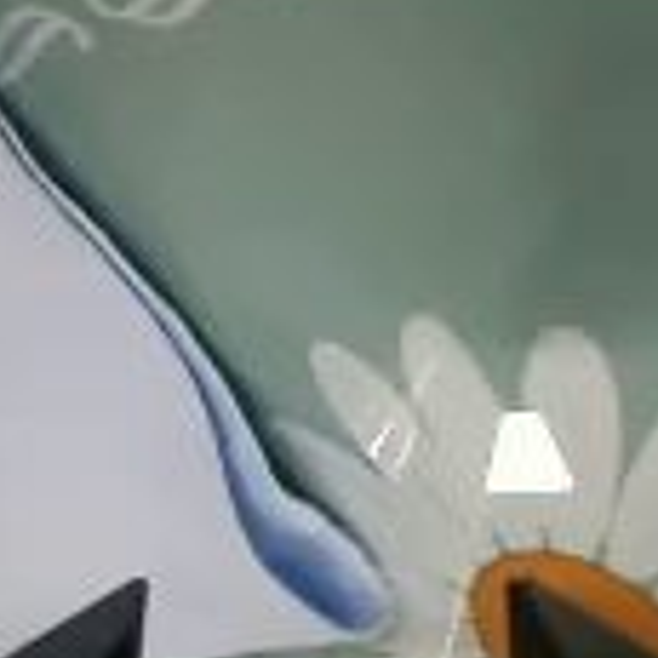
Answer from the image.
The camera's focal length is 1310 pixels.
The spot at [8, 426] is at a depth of 25 cm.
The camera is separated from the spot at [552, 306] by 17 cm.
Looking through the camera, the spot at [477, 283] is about 17 cm away.
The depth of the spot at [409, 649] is 23 cm.
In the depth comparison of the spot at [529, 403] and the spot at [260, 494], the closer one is the spot at [529, 403].
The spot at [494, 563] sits 20 cm from the camera.
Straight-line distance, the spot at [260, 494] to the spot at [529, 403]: 6 cm.
